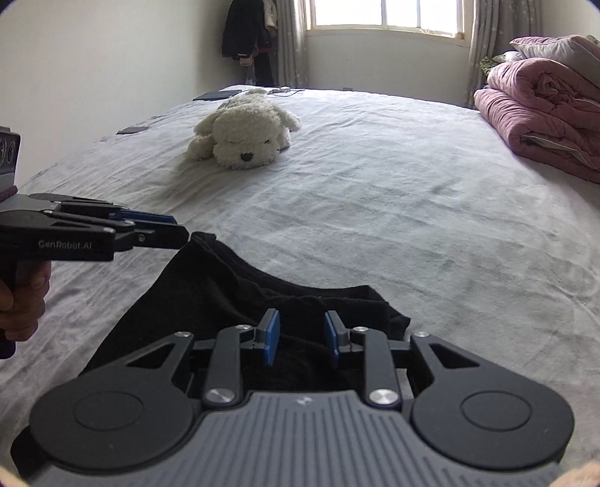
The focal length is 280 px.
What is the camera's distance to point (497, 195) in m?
0.364

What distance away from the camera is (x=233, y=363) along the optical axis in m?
0.070

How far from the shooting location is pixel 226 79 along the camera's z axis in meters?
2.144

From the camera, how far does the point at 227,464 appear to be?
0.036m

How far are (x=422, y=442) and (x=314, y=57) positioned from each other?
2.694 metres

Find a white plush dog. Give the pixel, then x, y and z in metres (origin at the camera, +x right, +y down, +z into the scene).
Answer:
[243, 138], at (-0.097, -0.186, 0.436)

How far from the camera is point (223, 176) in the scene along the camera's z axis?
44.2cm

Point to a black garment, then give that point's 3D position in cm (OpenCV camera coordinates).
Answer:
[225, 292], at (-5.6, 3.2, 19.8)

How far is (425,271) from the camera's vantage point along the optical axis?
0.250 m

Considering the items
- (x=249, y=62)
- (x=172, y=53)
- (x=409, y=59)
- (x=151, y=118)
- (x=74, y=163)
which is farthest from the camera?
(x=249, y=62)

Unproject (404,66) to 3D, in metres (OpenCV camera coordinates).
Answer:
(0.845, -1.497, 1.814)

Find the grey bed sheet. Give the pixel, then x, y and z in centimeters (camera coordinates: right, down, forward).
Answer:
(412, 205), at (14.6, -5.7, 34.5)

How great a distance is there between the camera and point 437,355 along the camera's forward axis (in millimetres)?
75

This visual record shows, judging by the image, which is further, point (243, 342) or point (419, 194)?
point (419, 194)

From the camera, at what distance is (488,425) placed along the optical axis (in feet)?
0.128

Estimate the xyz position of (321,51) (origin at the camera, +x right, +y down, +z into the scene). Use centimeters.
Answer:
(17.7, -174.9, 202.6)

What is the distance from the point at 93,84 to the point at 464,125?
6.478ft

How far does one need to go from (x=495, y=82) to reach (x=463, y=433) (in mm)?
1147

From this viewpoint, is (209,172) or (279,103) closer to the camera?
(209,172)

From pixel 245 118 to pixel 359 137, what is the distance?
276 mm
